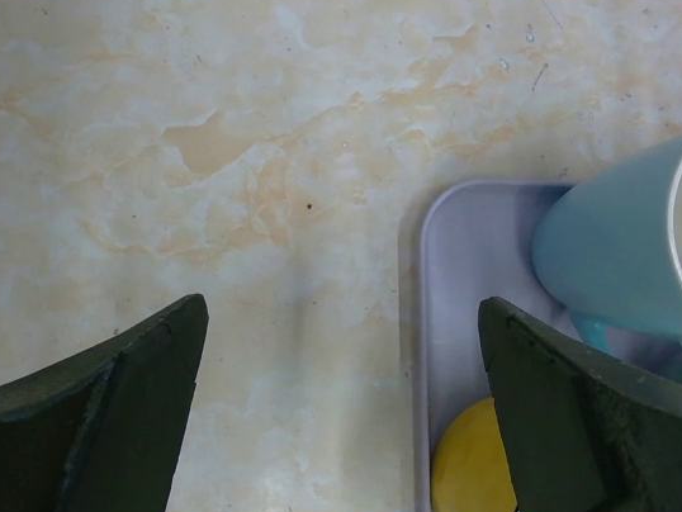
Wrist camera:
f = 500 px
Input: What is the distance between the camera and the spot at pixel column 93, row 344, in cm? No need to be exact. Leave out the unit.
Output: 23
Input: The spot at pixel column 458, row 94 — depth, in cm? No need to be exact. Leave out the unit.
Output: 26
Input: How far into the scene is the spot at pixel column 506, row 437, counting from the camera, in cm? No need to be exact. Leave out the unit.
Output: 13
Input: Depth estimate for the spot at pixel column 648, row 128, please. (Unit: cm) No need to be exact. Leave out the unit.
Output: 28
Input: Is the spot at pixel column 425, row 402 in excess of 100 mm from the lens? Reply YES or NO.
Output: YES
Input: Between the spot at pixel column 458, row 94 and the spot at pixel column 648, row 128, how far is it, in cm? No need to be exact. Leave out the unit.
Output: 12
